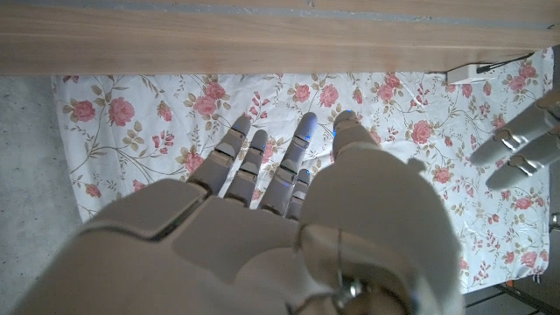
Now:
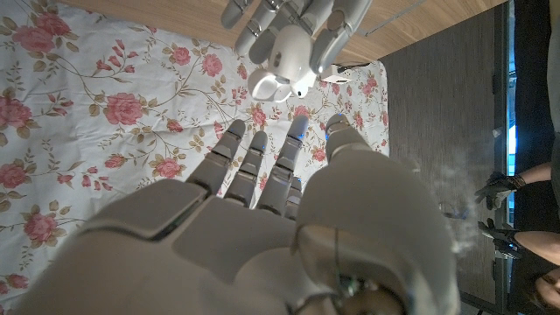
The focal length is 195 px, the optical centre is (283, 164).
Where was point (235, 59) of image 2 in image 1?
[351, 85]
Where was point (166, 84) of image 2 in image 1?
[290, 122]
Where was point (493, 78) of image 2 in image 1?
out of view
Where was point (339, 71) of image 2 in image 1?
[479, 71]
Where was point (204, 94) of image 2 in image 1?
[321, 126]
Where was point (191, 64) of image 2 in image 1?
[310, 99]
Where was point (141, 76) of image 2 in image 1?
[271, 119]
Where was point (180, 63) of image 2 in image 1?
[301, 100]
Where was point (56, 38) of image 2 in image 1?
[217, 101]
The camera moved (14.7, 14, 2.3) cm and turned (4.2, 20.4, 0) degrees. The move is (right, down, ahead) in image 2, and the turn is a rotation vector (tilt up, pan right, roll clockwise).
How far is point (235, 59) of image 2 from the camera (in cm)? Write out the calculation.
Same point in image 1: (351, 85)
Lens distortion: small, but non-square pixels can throw off triangulation
Depth ≈ 66.6 cm
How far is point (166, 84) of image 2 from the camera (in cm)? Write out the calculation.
Same point in image 1: (290, 122)
Lens distortion: small, but non-square pixels can throw off triangulation
Depth ≈ 56.7 cm
